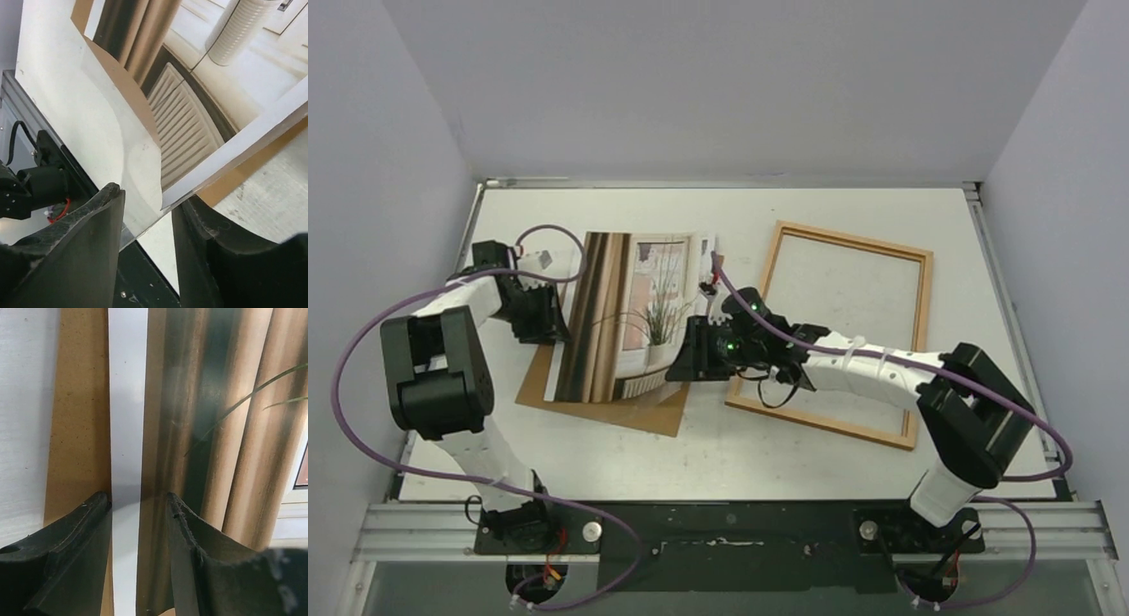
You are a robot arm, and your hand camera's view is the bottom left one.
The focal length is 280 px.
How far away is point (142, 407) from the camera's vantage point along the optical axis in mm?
130

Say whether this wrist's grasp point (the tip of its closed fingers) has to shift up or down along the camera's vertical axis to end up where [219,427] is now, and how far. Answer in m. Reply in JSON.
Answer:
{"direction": "up", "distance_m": 0.037}

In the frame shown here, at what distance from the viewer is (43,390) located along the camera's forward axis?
11.6 cm

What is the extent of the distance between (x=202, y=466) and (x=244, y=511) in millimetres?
50

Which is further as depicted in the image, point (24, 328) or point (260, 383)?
point (260, 383)

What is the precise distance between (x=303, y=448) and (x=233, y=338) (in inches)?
3.43

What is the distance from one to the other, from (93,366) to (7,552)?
8.0 centimetres

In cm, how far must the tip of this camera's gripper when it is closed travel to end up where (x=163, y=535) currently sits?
3.3

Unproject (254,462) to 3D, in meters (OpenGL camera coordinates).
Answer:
(0.059, 0.000, -0.165)

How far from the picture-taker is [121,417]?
0.129m

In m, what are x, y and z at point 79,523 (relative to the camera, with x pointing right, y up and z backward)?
(-0.026, -0.021, -0.095)

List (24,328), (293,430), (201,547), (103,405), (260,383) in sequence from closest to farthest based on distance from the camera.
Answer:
1. (201,547)
2. (24,328)
3. (103,405)
4. (260,383)
5. (293,430)

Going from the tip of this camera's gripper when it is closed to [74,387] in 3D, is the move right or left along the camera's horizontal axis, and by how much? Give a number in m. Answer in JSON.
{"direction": "left", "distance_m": 0.025}

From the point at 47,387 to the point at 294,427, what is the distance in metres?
0.137

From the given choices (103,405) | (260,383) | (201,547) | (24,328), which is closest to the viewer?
(201,547)

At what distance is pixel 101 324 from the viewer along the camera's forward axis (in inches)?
4.38

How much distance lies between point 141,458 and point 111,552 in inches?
2.36

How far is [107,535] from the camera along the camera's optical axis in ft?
0.443

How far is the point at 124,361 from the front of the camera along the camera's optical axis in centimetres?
11.9

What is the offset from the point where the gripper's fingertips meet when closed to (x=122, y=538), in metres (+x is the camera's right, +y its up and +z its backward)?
(-0.009, -0.024, -0.008)

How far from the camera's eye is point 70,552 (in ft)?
0.248

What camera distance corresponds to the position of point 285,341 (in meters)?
0.140

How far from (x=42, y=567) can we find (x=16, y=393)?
83 millimetres

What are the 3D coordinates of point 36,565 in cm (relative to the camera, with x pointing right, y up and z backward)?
(-2.3, -2.0, -5.3)

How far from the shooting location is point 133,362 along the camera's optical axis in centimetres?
12.0

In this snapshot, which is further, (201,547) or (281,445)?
(281,445)
